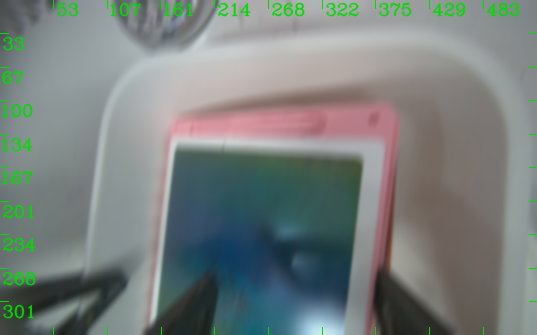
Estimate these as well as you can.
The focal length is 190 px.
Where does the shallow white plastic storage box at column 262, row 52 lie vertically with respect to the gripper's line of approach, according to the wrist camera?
Around 9.6 cm up, I think.
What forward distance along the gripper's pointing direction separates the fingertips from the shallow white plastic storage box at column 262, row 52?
Looks like 6.1 cm.
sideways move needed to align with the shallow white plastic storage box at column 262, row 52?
Close to 0.7 cm left.
